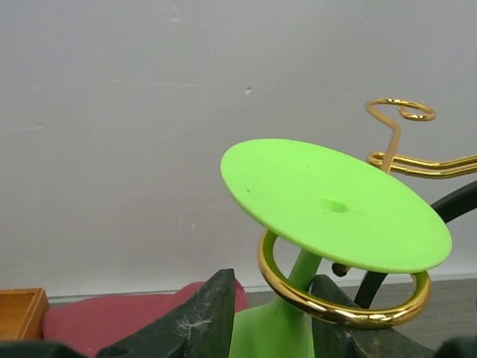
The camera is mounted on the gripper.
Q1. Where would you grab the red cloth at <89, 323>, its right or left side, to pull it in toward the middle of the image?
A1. Right

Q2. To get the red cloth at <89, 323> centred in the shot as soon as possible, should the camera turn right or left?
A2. Left

